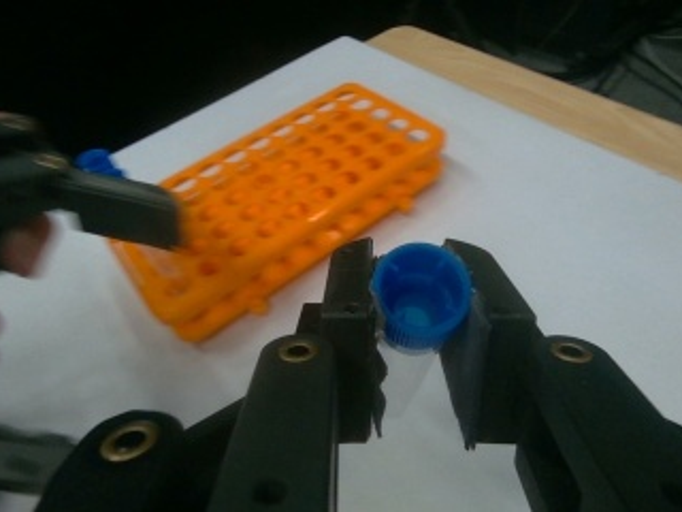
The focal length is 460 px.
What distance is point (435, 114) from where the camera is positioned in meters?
0.446

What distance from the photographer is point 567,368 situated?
0.065 metres

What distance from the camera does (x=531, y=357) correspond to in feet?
0.230

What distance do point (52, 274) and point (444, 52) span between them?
1.563 feet

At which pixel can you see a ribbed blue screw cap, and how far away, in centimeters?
[418, 295], 8.9 centimeters

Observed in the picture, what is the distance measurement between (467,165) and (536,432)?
1.146 ft

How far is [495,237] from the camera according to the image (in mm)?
336

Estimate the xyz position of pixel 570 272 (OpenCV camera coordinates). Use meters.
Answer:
(0.156, 0.011, 0.307)

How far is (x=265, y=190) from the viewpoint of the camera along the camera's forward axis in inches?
13.21

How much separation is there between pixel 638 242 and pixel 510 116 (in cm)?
17.1

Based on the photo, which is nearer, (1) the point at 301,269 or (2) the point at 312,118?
(1) the point at 301,269

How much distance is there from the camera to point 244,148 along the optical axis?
37.4cm

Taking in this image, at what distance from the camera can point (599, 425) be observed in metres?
0.054

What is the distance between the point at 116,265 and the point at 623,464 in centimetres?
39.4

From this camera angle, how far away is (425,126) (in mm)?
355

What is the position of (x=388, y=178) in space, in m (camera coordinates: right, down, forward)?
(0.035, -0.056, 0.331)

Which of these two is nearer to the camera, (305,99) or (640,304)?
(640,304)

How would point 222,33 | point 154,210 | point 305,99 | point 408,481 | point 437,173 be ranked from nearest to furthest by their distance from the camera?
point 154,210 → point 408,481 → point 437,173 → point 305,99 → point 222,33
